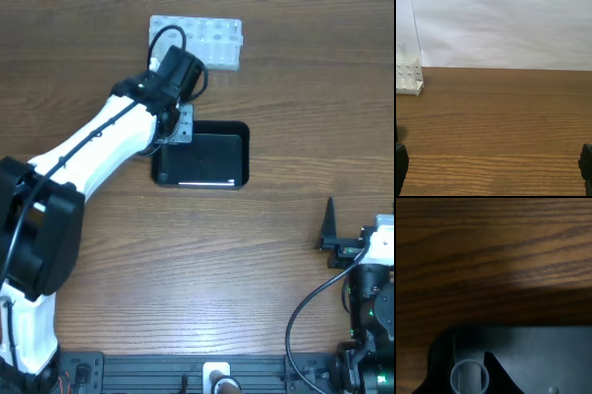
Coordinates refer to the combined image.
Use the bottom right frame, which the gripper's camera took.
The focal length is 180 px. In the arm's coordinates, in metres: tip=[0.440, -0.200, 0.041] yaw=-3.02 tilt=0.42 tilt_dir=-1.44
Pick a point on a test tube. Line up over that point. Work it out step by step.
Test tube: at (469, 378)
Where the gripper would land: (469, 339)
Error right in the picture ≈ 0.002 m
Error up in the picture ≈ -0.028 m
Picture right, in the arm's axes = (cos(yaw), sin(yaw)) = (cos(-3.02), sin(-3.02)) = (-0.993, -0.121)
Picture up, in the arm's axes = (-sin(yaw), cos(yaw)) = (0.121, -0.993)
Move = error right · picture right + error up · picture up = 0.002 · (-0.993, -0.121) + (-0.028) · (0.121, -0.993) = (-0.005, 0.028) m
New position = tip + move = (0.440, -0.200) + (-0.005, 0.028) = (0.435, -0.172) m
Distance to move = √((-0.005)² + 0.028²) = 0.028 m
Lined up before moving (within 0.02 m)? 0.028 ≥ 0.02, so no
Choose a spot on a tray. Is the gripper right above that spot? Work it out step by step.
Tray: at (580, 356)
Where the gripper would land: (469, 339)
Error right in the picture ≈ 0.089 m
Error up in the picture ≈ -0.010 m
Picture right, in the arm's axes = (cos(yaw), sin(yaw)) = (cos(-3.02), sin(-3.02)) = (-0.993, -0.121)
Picture up, in the arm's axes = (-sin(yaw), cos(yaw)) = (0.121, -0.993)
Move = error right · picture right + error up · picture up = 0.089 · (-0.993, -0.121) + (-0.010) · (0.121, -0.993) = (-0.090, -0.001) m
New position = tip + move = (0.440, -0.200) + (-0.090, -0.001) = (0.350, -0.201) m
Distance to move = √((-0.090)² + (-0.001)²) = 0.090 m
Lined up (within 0.02 m)? 0.090 ≥ 0.02, so no
